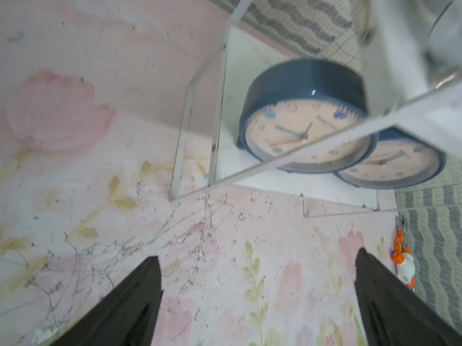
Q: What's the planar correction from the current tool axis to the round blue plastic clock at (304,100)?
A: Move the gripper 33 mm to the right and 40 mm up.
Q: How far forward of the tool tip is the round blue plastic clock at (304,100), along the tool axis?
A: Estimated 98 mm.
